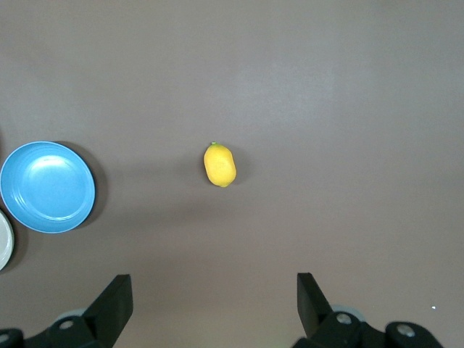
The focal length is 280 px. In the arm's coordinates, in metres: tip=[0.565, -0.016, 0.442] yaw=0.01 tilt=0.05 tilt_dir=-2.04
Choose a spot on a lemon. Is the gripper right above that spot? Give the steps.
Lemon: pixel (221, 172)
Spot straight below the gripper: (230, 173)
Error right in the picture ~ -0.019 m
Error up in the picture ~ 0.002 m
Picture right, in the arm's axes = (cos(yaw), sin(yaw)) = (cos(0.01), sin(0.01)) = (1.000, 0.010)
Picture up, in the arm's axes = (-sin(yaw), cos(yaw)) = (-0.010, 1.000)
Move = error right * picture right + error up * picture up = -0.019 * (1.000, 0.010) + 0.002 * (-0.010, 1.000) = (-0.019, 0.002) m
Target = tip + move = (0.565, -0.016) + (-0.019, 0.002) = (0.546, -0.014) m
Distance to move = sqrt((-0.019)**2 + 0.002**2) = 0.019 m
Lined up (within 0.02 m)? 0.019 < 0.02, so yes
